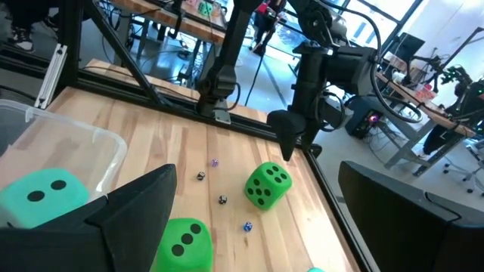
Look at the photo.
- After giving the photo a quarter turn to the right, is the gripper above or below the teal die located at column 48, row 193?
- Below
- To set a cup at the far right of the pair in the image, next to which object should it go, the teal die located at column 48, row 193 or the bright green soft die located at column 185, row 248?
- The bright green soft die
- In standard image coordinates, where y grows downward, which of the teal die located at column 48, row 193 or the bright green soft die located at column 185, row 248 has the smaller y value?
- The teal die
